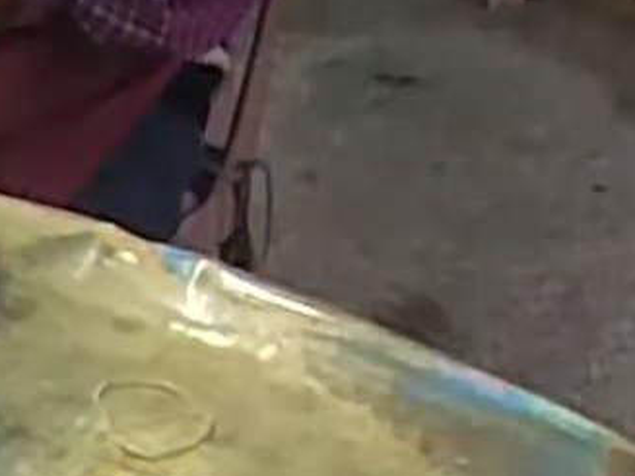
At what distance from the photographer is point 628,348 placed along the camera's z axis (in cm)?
151.7

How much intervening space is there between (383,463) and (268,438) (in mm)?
52

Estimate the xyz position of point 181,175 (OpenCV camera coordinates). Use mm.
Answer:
(-103, -47, 1076)

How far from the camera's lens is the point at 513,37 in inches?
87.59

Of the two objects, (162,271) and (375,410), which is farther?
(162,271)

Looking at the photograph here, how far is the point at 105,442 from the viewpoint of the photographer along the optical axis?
2.056 feet

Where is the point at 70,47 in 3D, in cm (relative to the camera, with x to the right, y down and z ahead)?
(-16.2, -12.5, 92.8)

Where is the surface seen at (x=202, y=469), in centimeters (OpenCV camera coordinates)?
(-4.8, 9.7, 59.8)

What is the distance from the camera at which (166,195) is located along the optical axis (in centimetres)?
107.8

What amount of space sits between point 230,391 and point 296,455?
5.3 centimetres

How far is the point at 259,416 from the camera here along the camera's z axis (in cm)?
64.5

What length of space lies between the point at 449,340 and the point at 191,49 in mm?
733

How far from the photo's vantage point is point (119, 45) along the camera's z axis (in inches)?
36.03

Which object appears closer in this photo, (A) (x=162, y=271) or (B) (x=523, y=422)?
(B) (x=523, y=422)

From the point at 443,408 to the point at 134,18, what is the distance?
381 mm

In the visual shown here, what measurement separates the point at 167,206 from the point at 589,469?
538 millimetres

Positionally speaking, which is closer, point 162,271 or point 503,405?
point 503,405

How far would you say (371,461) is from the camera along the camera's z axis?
619 millimetres

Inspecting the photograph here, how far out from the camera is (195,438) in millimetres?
632

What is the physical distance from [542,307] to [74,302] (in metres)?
1.00

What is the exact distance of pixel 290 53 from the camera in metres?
2.16
